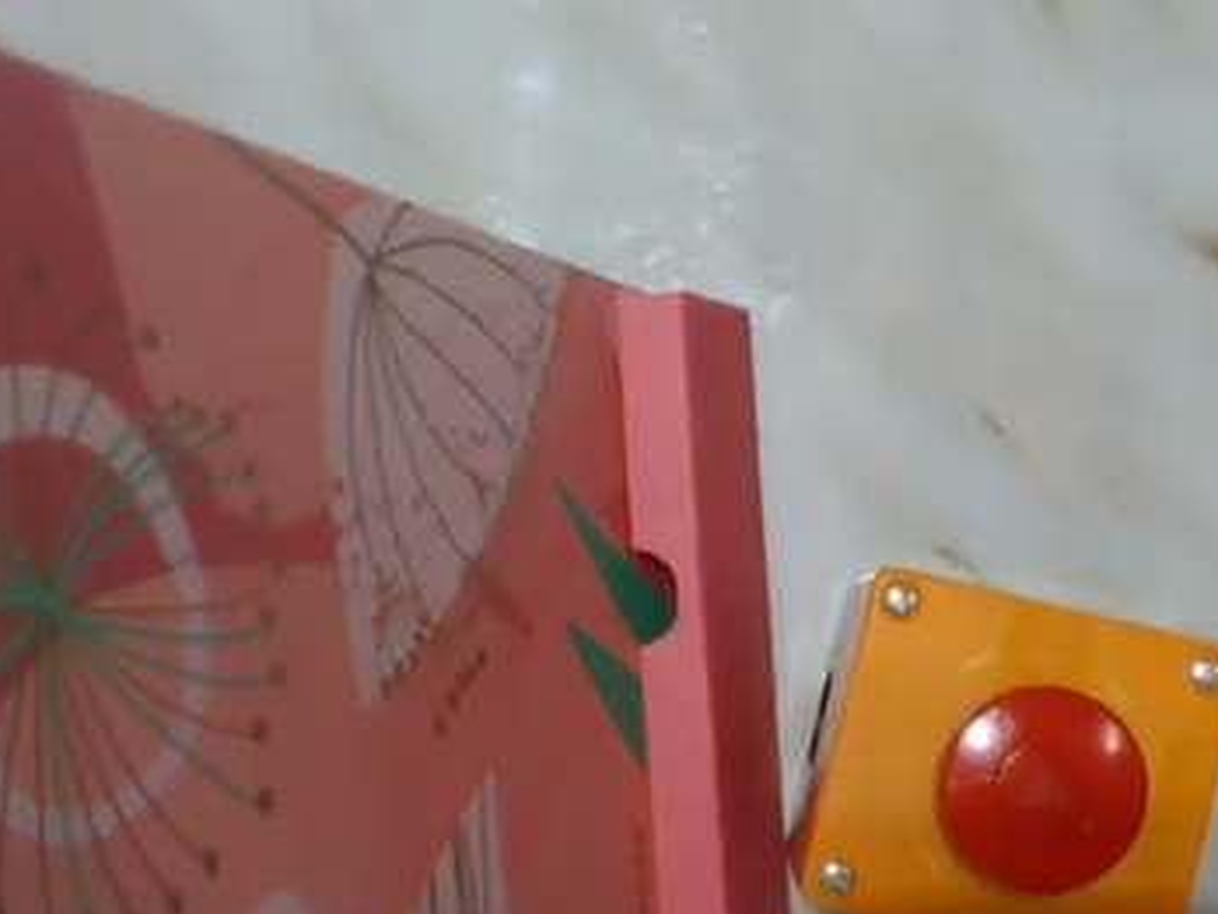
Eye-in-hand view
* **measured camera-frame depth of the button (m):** 0.303
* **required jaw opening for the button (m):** 0.038
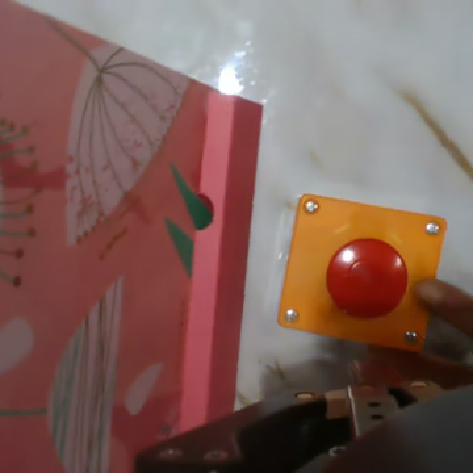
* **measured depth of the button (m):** 0.357
